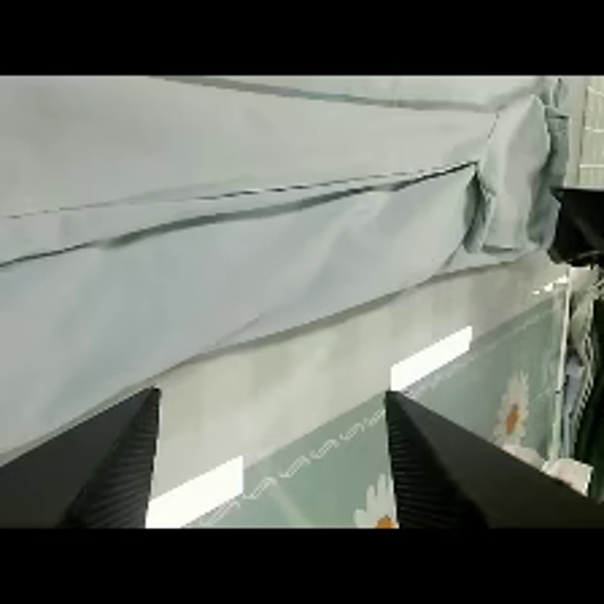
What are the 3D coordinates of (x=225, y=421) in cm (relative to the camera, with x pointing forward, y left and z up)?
(36.5, 3.2, -6.2)

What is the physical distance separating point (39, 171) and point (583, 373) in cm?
88.5

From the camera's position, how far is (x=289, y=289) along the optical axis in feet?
1.28

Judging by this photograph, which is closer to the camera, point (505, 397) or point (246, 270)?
point (246, 270)

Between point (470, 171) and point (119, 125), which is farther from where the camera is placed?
point (470, 171)

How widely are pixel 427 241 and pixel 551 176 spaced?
29.3 cm

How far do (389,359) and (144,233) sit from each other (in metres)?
0.27

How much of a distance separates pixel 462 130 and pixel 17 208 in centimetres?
39.8

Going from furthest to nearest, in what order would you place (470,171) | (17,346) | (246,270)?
(470,171) > (246,270) > (17,346)

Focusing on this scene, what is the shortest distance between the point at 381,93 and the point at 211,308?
199 mm

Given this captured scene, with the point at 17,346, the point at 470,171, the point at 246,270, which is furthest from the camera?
the point at 470,171

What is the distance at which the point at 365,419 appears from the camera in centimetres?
49.2

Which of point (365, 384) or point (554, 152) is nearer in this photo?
point (365, 384)

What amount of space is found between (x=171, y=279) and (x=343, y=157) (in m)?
0.16

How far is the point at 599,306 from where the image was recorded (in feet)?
3.06

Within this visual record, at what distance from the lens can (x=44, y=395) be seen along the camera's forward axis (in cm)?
27.1

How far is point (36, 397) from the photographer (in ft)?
0.88

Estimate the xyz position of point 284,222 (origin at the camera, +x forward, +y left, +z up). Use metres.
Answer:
(0.374, -0.002, 0.052)

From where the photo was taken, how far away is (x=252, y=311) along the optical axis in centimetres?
36.6

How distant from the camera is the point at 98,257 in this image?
0.918 ft

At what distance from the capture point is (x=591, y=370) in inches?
37.26

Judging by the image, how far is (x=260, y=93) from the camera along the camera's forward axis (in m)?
0.34

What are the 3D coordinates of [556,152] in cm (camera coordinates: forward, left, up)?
(72.4, -30.8, 17.9)
